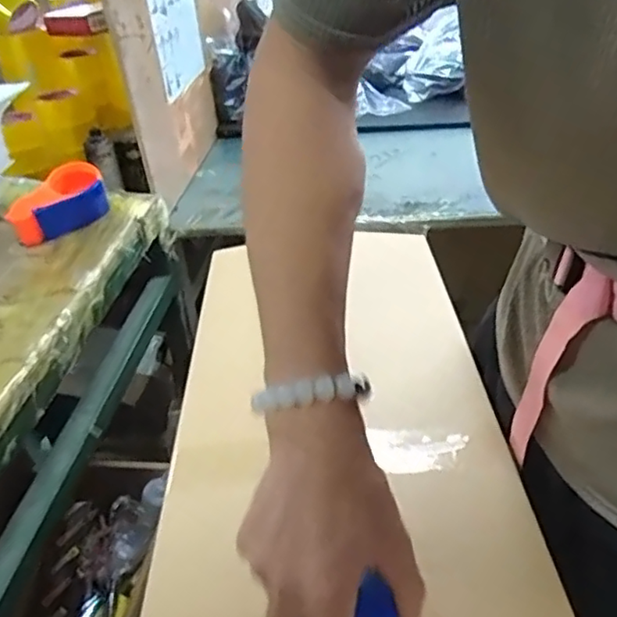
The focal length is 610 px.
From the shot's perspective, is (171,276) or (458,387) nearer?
(458,387)

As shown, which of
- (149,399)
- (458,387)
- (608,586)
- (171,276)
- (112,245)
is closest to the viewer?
(608,586)

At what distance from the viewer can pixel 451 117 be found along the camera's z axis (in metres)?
1.514

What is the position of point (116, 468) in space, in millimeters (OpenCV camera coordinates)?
(-419, 349, 1329)

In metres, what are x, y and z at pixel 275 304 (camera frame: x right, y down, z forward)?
(-0.020, -0.002, 0.363)

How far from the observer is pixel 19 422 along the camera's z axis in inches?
26.00

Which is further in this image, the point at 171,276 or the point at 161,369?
the point at 161,369

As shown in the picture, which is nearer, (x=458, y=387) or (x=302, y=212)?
(x=302, y=212)

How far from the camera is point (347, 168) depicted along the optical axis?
385 mm

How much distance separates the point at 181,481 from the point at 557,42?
439 millimetres

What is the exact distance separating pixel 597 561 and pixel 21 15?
1316 mm

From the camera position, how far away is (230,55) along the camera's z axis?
148.9 centimetres

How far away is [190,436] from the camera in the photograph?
1.892 feet

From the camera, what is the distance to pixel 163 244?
1.093 meters

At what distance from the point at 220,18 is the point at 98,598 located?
1400 mm

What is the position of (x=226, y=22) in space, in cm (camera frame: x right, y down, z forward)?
(-21.5, -75.3, 158.5)

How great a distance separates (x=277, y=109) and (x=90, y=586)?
1.232 meters

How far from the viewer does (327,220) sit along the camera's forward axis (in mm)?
378

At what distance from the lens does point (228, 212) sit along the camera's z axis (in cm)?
116.1

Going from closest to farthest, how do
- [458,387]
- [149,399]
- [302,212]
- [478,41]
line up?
[478,41] < [302,212] < [458,387] < [149,399]

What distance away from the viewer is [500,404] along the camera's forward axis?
1.886 feet

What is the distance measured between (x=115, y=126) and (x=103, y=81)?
0.085 metres

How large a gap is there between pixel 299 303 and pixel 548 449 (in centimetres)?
25.9
